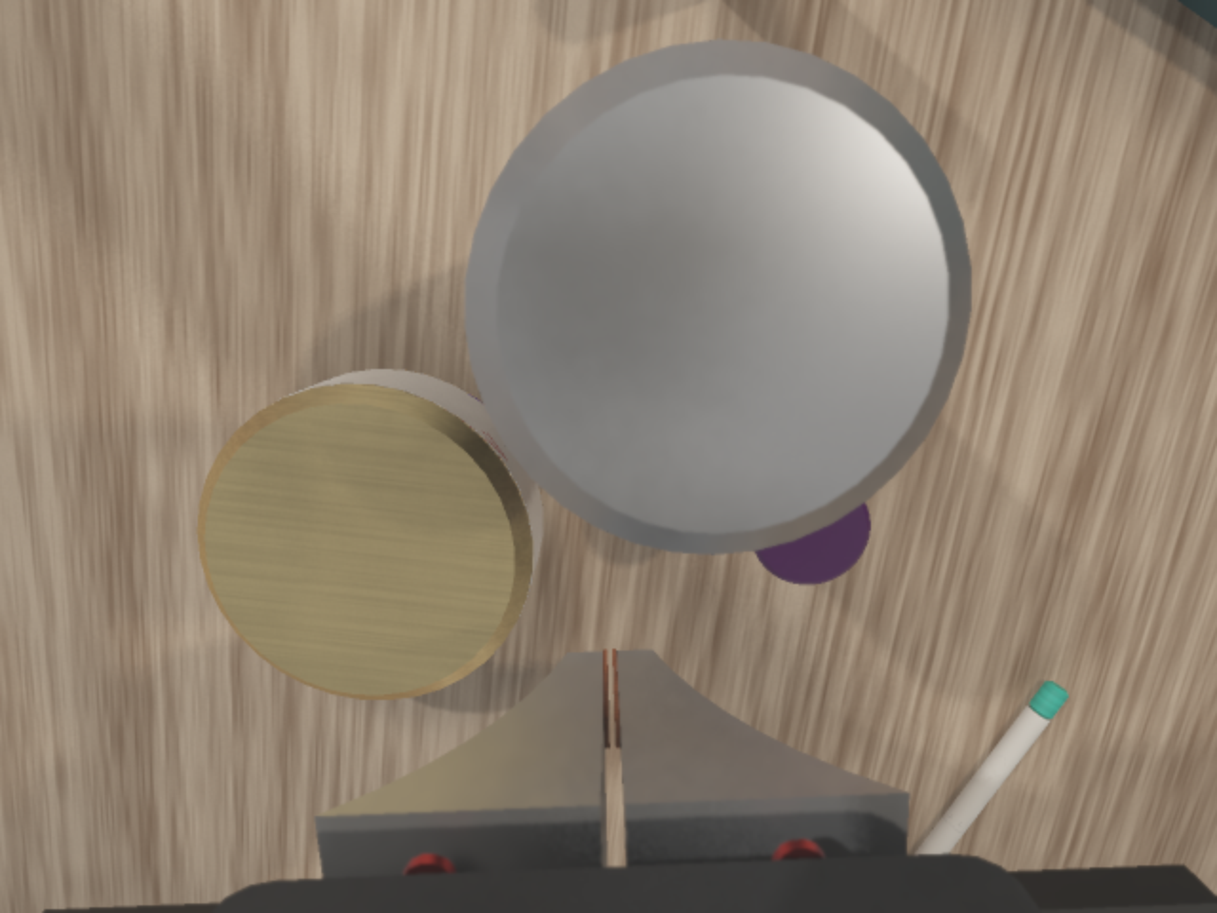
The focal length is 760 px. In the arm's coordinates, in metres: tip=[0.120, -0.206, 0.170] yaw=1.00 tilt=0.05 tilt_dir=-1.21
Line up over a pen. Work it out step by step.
Pen: at (995, 769)
Going straight down, the gripper lands at: (614, 517)
Offset right in the picture ≈ 0.114 m
Offset up in the picture ≈ -0.083 m
Picture right, in the arm's axes = (cos(yaw), sin(yaw)) = (cos(1.00), sin(1.00)) = (0.540, 0.841)
Picture up, in the arm's axes = (-sin(yaw), cos(yaw)) = (-0.841, 0.540)
Move = offset right · picture right + offset up · picture up = 0.114 · (0.540, 0.841) + (-0.083) · (-0.841, 0.540) = (0.131, 0.051) m
Target = tip + move = (0.120, -0.206) + (0.131, 0.051) = (0.251, -0.155) m
Distance to move = √(0.131² + 0.051²) = 0.141 m
Lined up before moving (within 0.02 m)? 0.141 ≥ 0.02, so no
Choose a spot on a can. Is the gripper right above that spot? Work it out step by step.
Can: at (371, 535)
Going straight down, the gripper lands at: (614, 517)
Offset right in the picture ≈ -0.059 m
Offset up in the picture ≈ 0.009 m, after correcting for the viewing angle (in raw pixels, the point is below the landing spot)
Picture right, in the arm's axes = (cos(yaw), sin(yaw)) = (cos(1.00), sin(1.00)) = (0.540, 0.841)
Picture up, in the arm's axes = (-sin(yaw), cos(yaw)) = (-0.841, 0.540)
Move = offset right · picture right + offset up · picture up = -0.059 · (0.540, 0.841) + 0.009 · (-0.841, 0.540) = (-0.039, -0.045) m
Target = tip + move = (0.120, -0.206) + (-0.039, -0.045) = (0.081, -0.251) m
Distance to move = √((-0.039)² + (-0.045)²) = 0.060 m
Lined up (within 0.02 m)? 0.060 ≥ 0.02, so no
